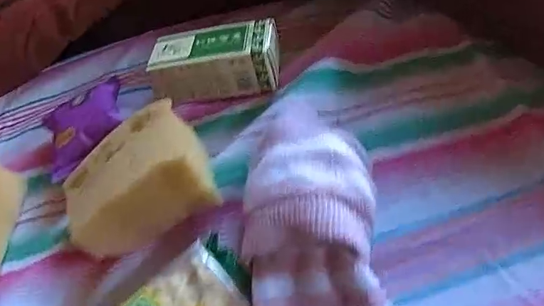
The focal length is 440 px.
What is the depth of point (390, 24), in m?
0.26
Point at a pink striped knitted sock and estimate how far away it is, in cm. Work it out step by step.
Position in the image: (316, 243)
Opposite edges: (242, 259), (373, 226)
Span in the image = sqrt((373 - 242)^2 + (259 - 226)^2) = 135 px
Physical span ≈ 5.0 cm
Depth = focal length * physical span / span in the image = 440 * 5.0 / 135 = 16.3 cm
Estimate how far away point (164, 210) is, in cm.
17.6
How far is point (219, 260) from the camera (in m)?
0.17
